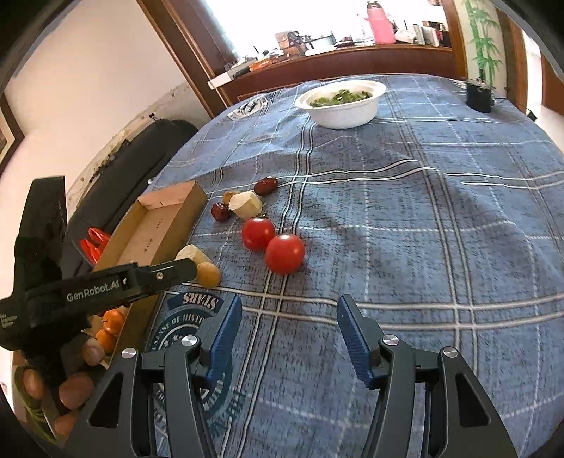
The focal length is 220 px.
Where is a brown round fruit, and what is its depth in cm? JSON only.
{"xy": [267, 185], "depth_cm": 25.8}
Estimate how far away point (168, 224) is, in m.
0.319
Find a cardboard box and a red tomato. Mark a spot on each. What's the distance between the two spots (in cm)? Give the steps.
Cardboard box: pixel (157, 224), depth ≈ 33.7 cm
Red tomato: pixel (284, 250), depth ≈ 17.5 cm
Gap in the image plane ≈ 23.2 cm
Depth gap = 33.7 - 17.5 = 16.2 cm
Distance = sqrt(gap in the image plane^2 + depth gap^2) = sqrt(23.2^2 + 16.2^2) = 28.3 cm
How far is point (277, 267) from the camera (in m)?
0.178
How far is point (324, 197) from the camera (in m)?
0.225
